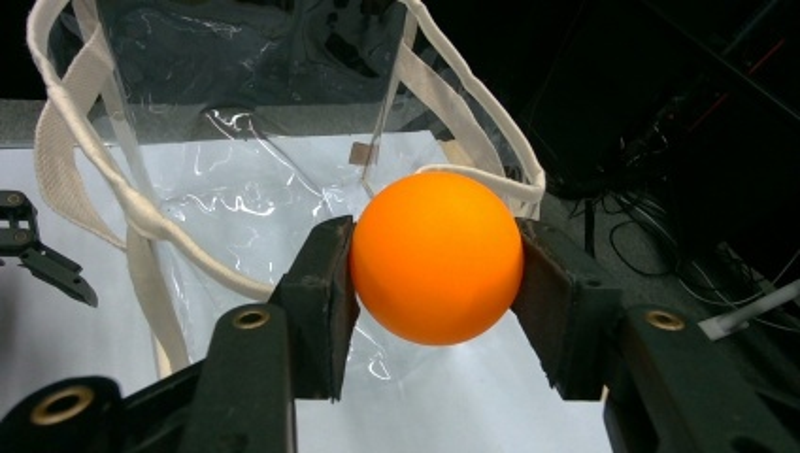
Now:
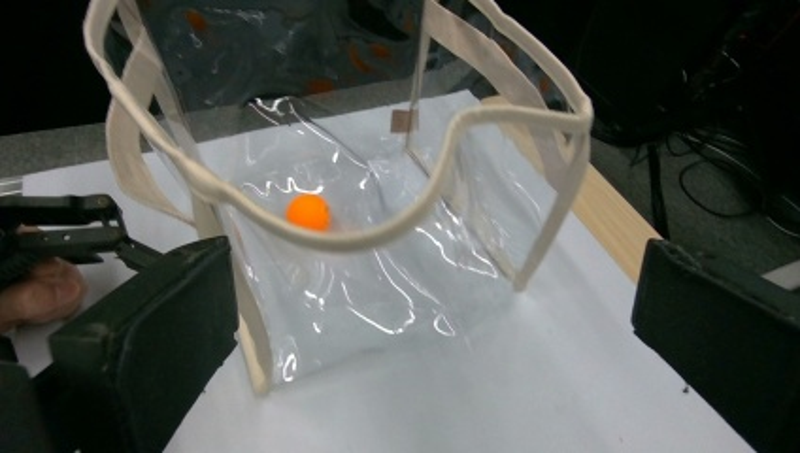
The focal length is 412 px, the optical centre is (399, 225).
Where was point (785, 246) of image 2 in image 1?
[692, 307]
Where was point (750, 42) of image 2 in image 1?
[676, 122]
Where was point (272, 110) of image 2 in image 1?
[229, 124]
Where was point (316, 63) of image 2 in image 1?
[282, 84]
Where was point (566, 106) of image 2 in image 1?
[522, 174]
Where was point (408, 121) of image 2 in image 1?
[368, 155]
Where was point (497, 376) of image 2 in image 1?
[426, 425]
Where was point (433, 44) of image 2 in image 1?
[401, 87]
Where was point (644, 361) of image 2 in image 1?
[567, 418]
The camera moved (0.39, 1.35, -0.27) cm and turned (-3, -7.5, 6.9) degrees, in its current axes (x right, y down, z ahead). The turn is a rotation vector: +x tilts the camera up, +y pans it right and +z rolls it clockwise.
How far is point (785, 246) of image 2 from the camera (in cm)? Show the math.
In image 1: (692, 307)
Lens distortion: small
Corrected for the turn = (692, 307) rotated by (3, 7.5, -6.9) degrees = (787, 250)
Parallax in y = 250 - 246 = 4 px, too small to triangulate
Depth ~ 128.7 cm
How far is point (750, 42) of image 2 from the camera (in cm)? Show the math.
In image 1: (676, 122)
Lens distortion: small
Corrected for the turn = (676, 122) rotated by (3, 7.5, -6.9) degrees = (750, 46)
Parallax in y = 46 - 42 = 4 px, too small to triangulate
Depth ~ 141.4 cm
